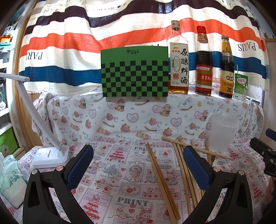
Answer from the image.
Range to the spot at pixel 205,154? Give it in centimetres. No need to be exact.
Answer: 24 cm
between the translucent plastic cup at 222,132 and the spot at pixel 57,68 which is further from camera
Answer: The spot at pixel 57,68
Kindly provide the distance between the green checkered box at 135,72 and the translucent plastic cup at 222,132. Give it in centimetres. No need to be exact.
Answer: 28 cm
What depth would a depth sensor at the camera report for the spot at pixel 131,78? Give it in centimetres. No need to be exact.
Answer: 25 cm
